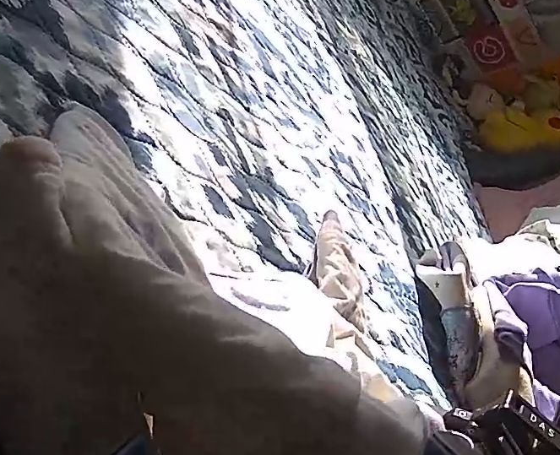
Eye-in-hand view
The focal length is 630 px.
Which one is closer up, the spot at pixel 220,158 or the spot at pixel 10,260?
the spot at pixel 10,260
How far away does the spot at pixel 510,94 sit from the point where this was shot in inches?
80.3 inches
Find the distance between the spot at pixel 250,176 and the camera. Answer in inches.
20.5 inches
